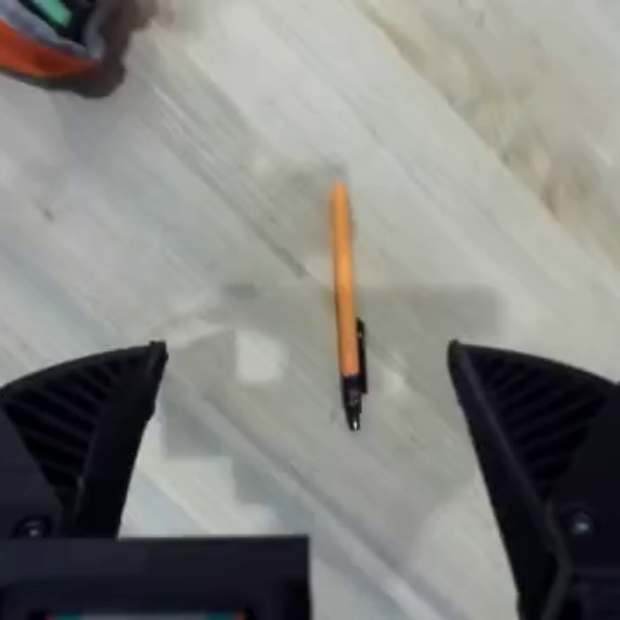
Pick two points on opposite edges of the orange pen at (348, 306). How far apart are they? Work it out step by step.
Real size ~ 14.6 cm
Edges: (340, 183), (357, 430)
Apparent size = sqrt((357 - 340)**2 + (430 - 183)**2) = 248 px
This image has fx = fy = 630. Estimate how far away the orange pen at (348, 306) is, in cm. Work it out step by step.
Depth = focal length * real size / apparent size = 630 * 14.6 / 248 = 37.1 cm
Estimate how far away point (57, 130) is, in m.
0.357
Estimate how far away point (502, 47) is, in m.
0.379
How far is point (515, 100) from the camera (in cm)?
38.1
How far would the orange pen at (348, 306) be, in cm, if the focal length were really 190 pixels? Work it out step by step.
Depth = focal length * real size / apparent size = 190 * 14.6 / 248 = 11.2 cm
